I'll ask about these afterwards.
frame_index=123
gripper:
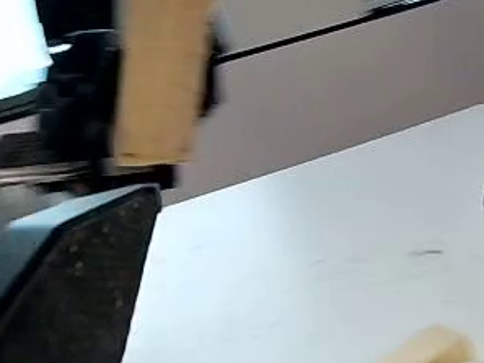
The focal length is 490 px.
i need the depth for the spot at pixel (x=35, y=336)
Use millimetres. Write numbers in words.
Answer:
sixty-nine millimetres
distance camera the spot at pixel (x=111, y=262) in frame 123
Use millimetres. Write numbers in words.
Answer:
eighty-seven millimetres
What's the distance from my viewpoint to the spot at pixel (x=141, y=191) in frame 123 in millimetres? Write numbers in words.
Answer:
ninety-nine millimetres
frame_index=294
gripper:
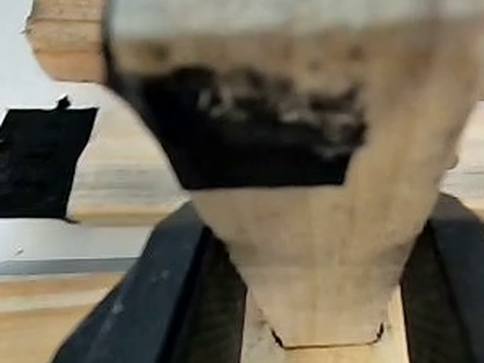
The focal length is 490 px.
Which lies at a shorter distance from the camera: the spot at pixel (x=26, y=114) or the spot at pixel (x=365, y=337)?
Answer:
the spot at pixel (x=365, y=337)
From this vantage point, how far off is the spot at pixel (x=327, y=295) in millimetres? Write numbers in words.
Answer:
eighty-three millimetres
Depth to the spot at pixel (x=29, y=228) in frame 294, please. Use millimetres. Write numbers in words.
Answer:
one hundred sixty-five millimetres
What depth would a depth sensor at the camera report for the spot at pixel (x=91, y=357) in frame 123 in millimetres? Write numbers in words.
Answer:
eighty-one millimetres
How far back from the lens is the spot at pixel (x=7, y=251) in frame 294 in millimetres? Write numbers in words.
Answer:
one hundred sixty-three millimetres
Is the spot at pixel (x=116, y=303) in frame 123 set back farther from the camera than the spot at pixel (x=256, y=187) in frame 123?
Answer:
no
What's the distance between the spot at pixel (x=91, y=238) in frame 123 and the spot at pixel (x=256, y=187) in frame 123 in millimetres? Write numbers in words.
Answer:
seven hundred eighty-three millimetres
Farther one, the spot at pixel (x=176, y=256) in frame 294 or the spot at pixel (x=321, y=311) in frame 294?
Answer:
the spot at pixel (x=321, y=311) in frame 294
